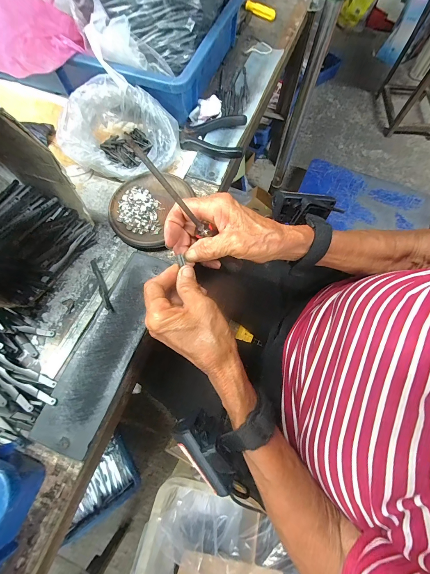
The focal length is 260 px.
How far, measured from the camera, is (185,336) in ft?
0.703

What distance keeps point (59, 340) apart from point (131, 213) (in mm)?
176

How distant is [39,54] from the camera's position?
1.087 feet

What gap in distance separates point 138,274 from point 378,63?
2.018 meters

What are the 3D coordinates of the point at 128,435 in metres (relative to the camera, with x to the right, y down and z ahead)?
(-0.261, 0.447, 0.773)

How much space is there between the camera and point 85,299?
304 millimetres

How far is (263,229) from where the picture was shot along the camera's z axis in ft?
0.775

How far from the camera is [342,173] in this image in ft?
3.456

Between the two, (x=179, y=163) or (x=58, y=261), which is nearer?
(x=58, y=261)

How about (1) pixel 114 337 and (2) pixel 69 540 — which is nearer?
(1) pixel 114 337

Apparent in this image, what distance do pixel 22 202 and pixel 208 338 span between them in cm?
27.7

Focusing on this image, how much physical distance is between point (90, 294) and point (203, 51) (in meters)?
0.378

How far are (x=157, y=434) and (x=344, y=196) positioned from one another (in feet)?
3.593

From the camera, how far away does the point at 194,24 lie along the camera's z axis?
362mm

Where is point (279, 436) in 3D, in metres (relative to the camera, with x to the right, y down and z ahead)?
(0.059, 0.138, 0.236)

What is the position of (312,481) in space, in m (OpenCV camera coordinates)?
(0.089, 0.176, 0.232)

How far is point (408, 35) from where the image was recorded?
4.550ft

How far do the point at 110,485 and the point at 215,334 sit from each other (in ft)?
2.533

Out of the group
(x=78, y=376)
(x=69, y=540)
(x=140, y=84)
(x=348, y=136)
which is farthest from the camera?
(x=348, y=136)

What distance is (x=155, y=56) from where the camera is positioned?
36.8 centimetres

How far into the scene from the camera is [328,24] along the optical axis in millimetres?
583

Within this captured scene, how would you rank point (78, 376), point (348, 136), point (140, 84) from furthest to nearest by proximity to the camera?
point (348, 136)
point (140, 84)
point (78, 376)

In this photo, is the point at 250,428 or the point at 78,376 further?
the point at 78,376
